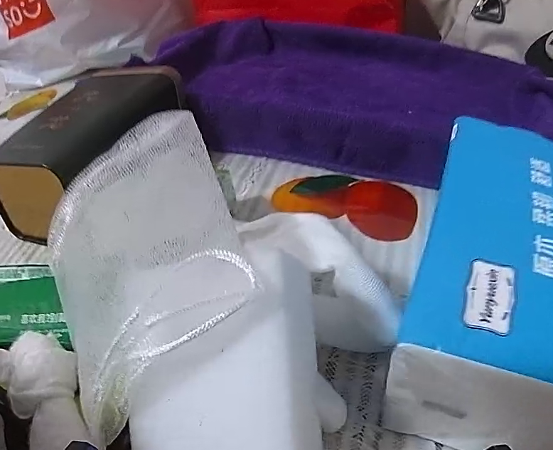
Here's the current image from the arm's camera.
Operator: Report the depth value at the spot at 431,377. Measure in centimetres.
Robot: 11.7 centimetres
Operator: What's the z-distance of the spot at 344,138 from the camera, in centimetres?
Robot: 26.2 centimetres
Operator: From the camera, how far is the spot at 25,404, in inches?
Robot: 4.5 inches
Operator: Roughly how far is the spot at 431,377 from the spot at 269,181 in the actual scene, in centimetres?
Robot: 17.5 centimetres
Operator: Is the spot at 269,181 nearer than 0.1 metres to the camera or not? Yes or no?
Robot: no
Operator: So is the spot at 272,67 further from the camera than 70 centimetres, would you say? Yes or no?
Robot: no
